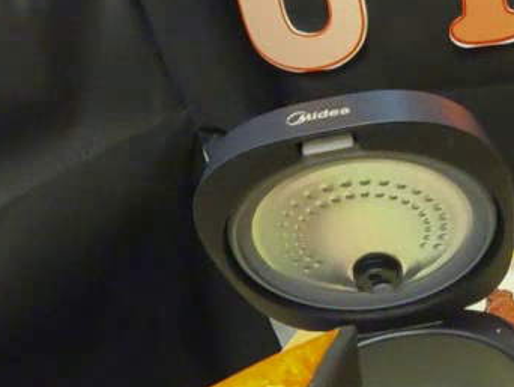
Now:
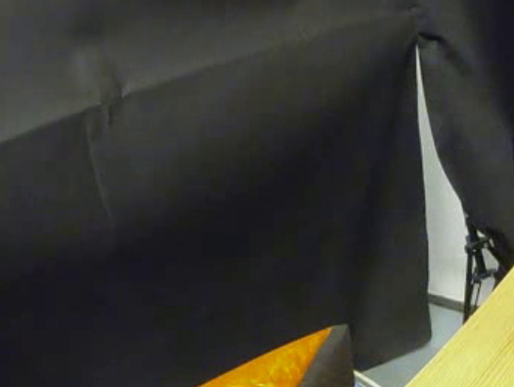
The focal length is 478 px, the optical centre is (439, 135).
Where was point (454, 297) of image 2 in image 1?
hidden
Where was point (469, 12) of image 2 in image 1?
[244, 98]
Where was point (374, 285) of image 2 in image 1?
[229, 346]
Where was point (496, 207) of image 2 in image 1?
hidden
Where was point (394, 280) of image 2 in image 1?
[246, 339]
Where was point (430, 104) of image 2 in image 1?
hidden
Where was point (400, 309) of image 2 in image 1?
hidden
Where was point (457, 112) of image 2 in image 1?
hidden
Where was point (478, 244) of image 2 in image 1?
hidden
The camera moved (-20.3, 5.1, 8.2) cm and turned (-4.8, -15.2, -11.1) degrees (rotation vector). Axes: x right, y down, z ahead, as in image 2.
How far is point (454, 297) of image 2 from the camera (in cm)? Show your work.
In image 1: hidden, so can't triangulate
Depth ≈ 131.0 cm
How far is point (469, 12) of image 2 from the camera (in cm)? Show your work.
In image 1: (244, 98)
Lens distortion: too large to triangulate
Depth ≈ 96.3 cm
